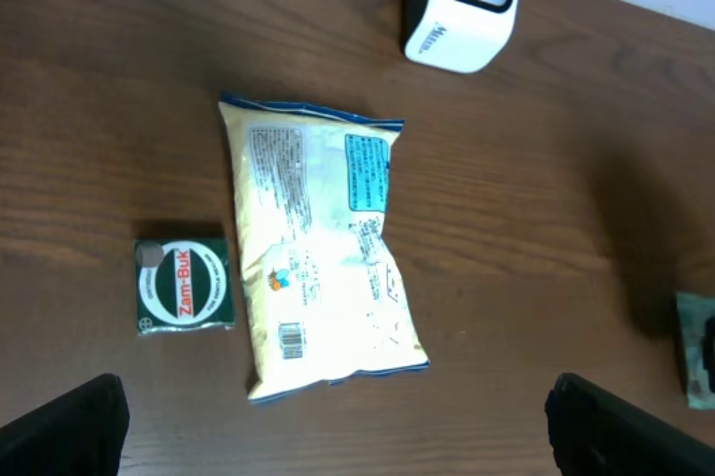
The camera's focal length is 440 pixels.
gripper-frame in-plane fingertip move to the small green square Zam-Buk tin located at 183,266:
10.0cm to the left and 7.1cm down
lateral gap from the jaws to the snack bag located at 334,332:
0.1cm to the right
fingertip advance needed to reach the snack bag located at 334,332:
17.7cm
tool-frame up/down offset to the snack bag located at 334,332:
11.7cm down
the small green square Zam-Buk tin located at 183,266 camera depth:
29.5cm
